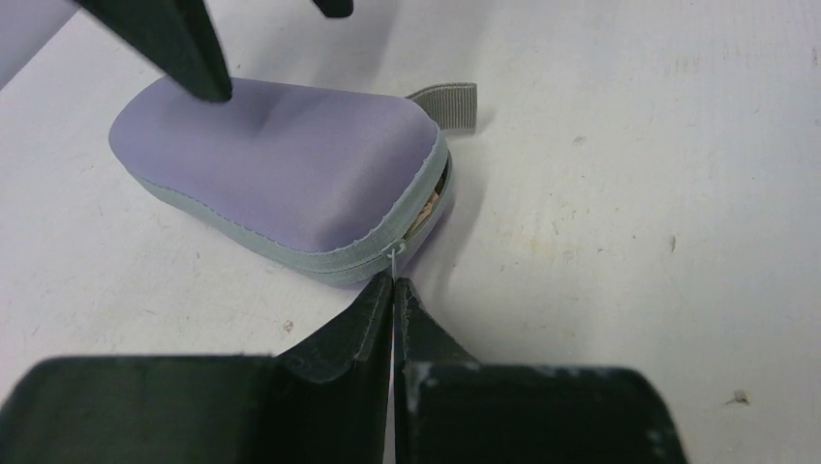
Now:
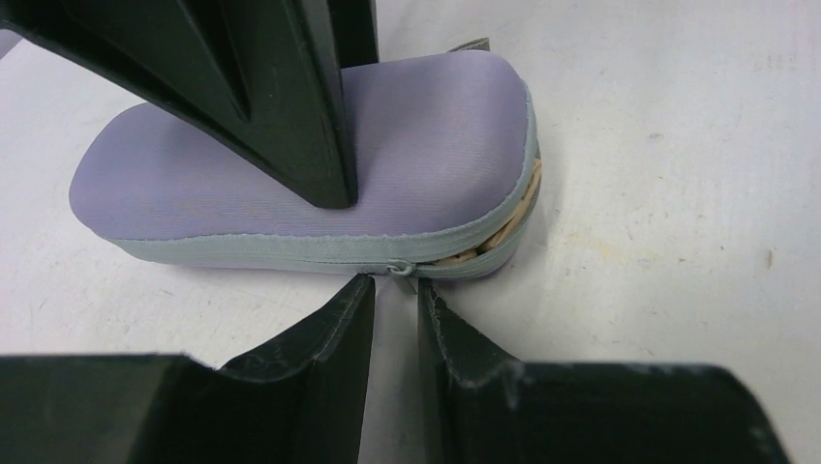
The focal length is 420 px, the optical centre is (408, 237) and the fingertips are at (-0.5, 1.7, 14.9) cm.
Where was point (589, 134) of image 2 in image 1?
[522, 141]
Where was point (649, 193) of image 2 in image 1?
[573, 192]
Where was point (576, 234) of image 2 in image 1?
[510, 233]
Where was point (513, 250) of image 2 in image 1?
[451, 253]
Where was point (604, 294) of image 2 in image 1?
[534, 285]
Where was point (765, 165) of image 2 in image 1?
[671, 160]
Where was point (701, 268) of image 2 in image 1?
[616, 256]
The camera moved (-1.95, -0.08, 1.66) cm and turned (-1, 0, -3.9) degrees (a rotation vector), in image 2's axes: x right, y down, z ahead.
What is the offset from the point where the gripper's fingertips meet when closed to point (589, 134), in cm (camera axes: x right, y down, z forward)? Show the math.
In image 1: (522, 141)
Lens distortion: small
With the camera's turn undone = (522, 141) rotated by (1, 0, 3.9) degrees = (529, 141)
Parallax in x = 529 - 589 = -60 px
Pixels from centre = 529 - 408 = 121 px
Depth = (focal length * move right - pixels from centre * move ahead) / parallax = (420 * (-1.95) - 121 * 1.66) / (-60) = (-819 - 200.86) / (-60) = -1019.86 / (-60) = 17.0 cm
Right of the camera = (x - centre x) * depth / focal length = (589 - 408) * 17.0 / 420 = 7.3 cm
Down from the camera = (y - centre y) * depth / focal length = (134 - 237) * 17.0 / 420 = -4.2 cm
Offset = (right, down, depth) - fingertips = (7.3, -4.2, 17.0) - (-0.5, 1.7, 14.9) = (7.8, -5.9, 2.1) cm
If I closed now, would that point be between the fingertips? no
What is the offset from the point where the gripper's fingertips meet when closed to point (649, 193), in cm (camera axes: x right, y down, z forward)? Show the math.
In image 1: (573, 192)
Lens distortion: small
With the camera's turn undone = (573, 192) rotated by (1, 0, 3.9) degrees = (576, 196)
Parallax in x = 576 - 649 = -73 px
Pixels from centre = 576 - 408 = 168 px
Depth = (focal length * move right - pixels from centre * move ahead) / parallax = (420 * (-1.95) - 168 * 1.66) / (-73) = (-819 - 278.88) / (-73) = -1097.88 / (-73) = 15.0 cm
Right of the camera = (x - centre x) * depth / focal length = (649 - 408) * 15.0 / 420 = 8.6 cm
Down from the camera = (y - centre y) * depth / focal length = (193 - 237) * 15.0 / 420 = -1.6 cm
Offset = (right, down, depth) - fingertips = (8.6, -1.6, 15.0) - (-0.5, 1.7, 14.9) = (9.1, -3.3, 0.1) cm
If I closed now, would that point be between the fingertips? no
